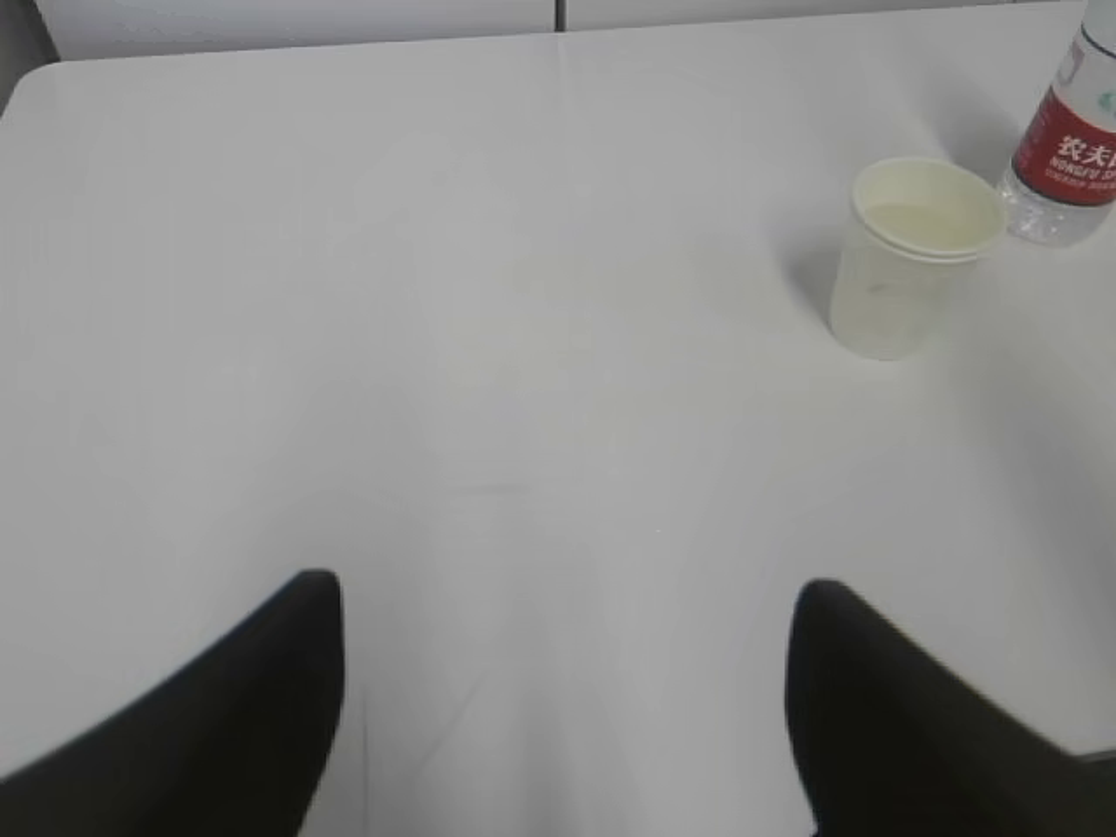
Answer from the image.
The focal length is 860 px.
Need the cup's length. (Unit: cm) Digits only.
10.1
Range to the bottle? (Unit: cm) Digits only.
46.1
